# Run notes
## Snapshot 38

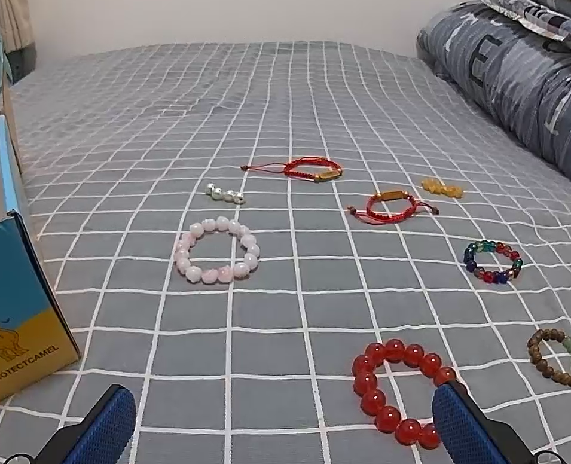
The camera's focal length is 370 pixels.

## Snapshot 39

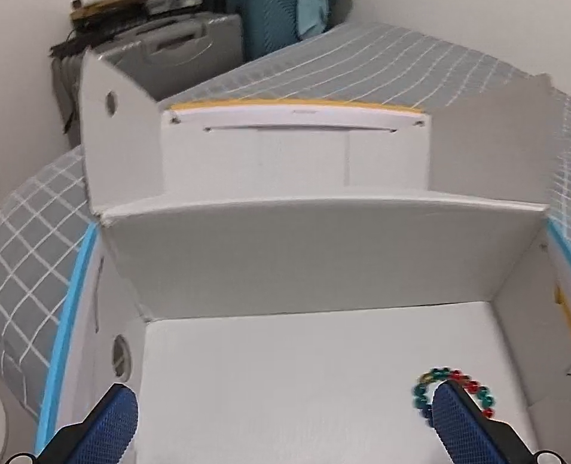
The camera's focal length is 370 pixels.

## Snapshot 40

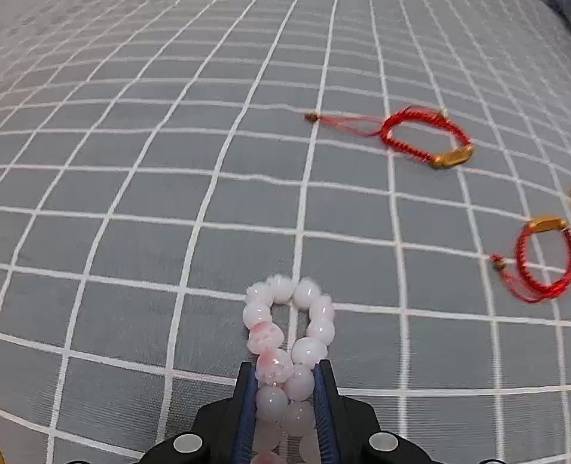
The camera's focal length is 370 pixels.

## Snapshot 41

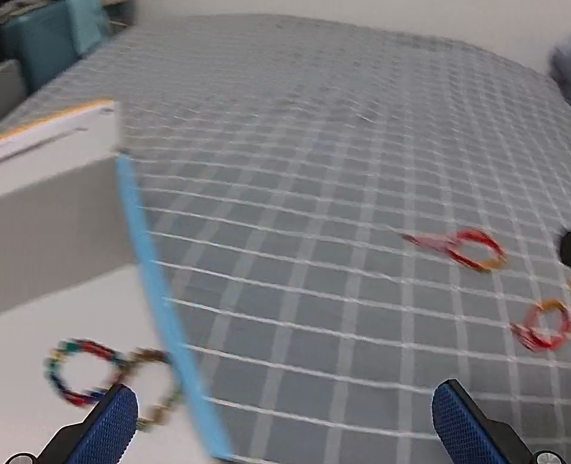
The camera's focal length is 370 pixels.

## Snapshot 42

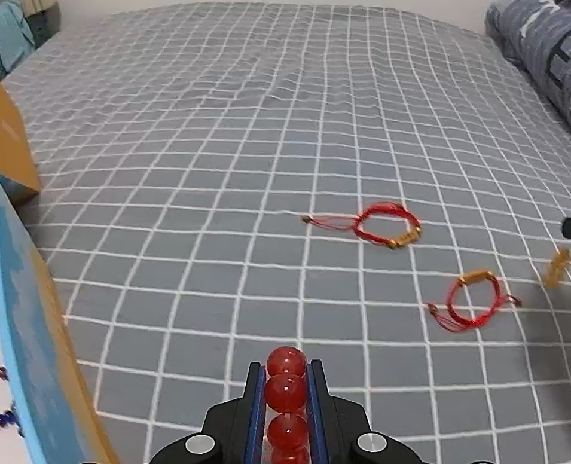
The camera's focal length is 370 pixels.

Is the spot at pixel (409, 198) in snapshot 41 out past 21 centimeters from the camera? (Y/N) Y
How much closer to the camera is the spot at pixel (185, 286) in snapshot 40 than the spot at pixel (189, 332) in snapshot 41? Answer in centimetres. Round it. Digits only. 12
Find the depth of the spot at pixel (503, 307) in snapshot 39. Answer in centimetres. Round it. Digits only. 30
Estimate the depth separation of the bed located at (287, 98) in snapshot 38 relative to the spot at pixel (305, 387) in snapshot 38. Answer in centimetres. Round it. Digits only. 58
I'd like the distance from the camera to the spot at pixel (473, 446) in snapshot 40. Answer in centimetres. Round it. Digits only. 13
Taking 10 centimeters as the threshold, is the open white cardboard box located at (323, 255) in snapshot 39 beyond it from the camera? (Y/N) Y
